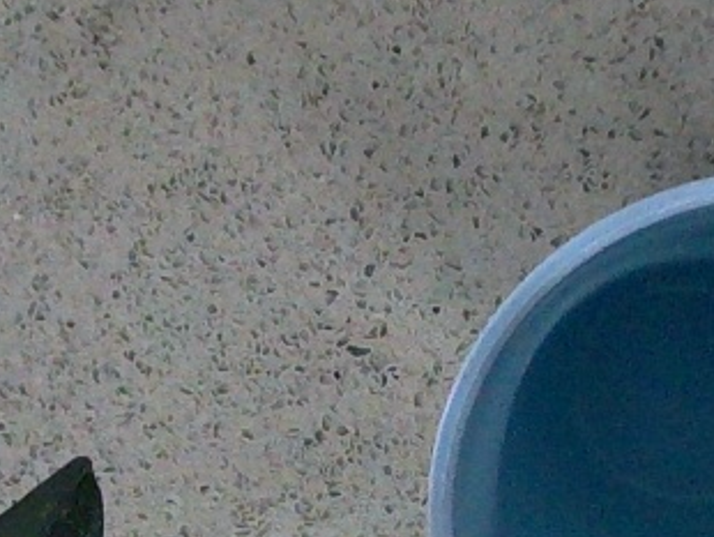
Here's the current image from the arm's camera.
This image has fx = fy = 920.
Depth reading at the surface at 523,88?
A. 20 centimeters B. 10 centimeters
A.
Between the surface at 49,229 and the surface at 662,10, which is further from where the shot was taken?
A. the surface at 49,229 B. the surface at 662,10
A.
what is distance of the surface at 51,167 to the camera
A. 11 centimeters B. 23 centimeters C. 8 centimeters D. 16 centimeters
B.
